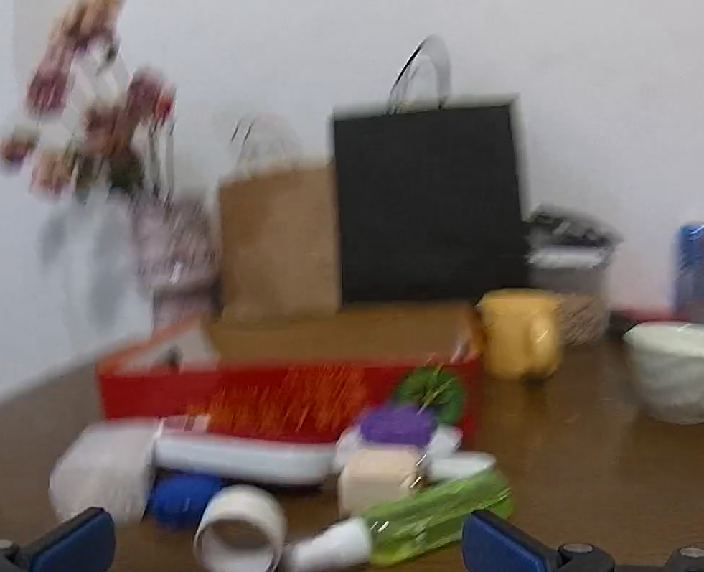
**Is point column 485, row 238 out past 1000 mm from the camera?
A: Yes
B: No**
B

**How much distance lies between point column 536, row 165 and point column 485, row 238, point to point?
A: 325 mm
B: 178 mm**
B

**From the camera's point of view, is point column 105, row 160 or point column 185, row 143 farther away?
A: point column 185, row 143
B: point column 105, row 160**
A

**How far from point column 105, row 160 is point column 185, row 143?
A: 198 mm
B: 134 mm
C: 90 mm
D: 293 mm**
A

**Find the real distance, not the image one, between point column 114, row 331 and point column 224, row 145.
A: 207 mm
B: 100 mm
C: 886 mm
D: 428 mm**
D

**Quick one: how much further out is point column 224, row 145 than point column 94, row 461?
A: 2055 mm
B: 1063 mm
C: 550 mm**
C

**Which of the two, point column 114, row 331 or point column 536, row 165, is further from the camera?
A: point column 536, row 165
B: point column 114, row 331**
B

